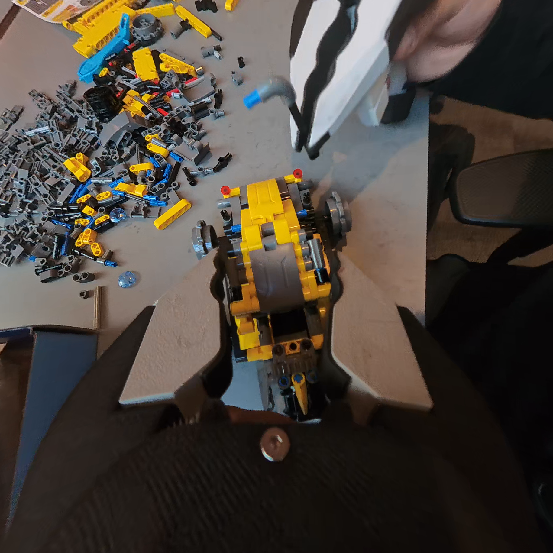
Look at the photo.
**How much is the distance from the surface at (60, 214) to the surface at (367, 133)? [centimetres] Digits only.**
32.4

**Tell me how far it is between the surface at (456, 128) and the surface at (38, 453). [centimetres] Digits only.**
72.8

**how far away is the surface at (494, 87) from the surface at (87, 28)
[centimetres] Digits only.**
47.2

**Depth estimate for the surface at (60, 214), please. [centimetres] Digits only.**
24.8

